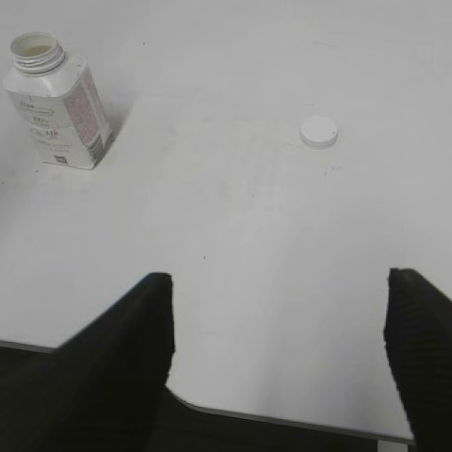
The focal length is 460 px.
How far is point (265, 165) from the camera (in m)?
0.461
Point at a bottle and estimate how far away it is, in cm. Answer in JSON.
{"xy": [51, 88], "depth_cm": 37.9}
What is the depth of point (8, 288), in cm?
37.5
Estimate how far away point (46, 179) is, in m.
0.446
